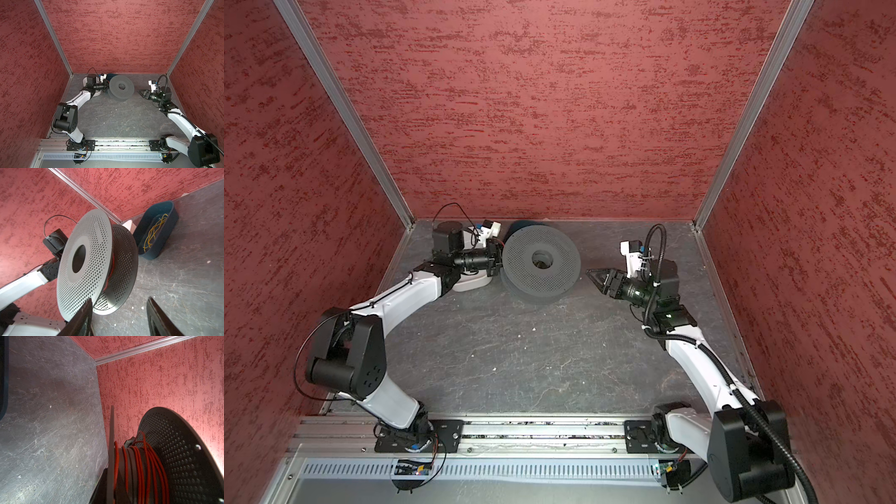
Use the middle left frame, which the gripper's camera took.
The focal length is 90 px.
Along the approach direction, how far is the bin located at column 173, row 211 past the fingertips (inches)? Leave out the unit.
12.0
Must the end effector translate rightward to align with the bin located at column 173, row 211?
Yes.
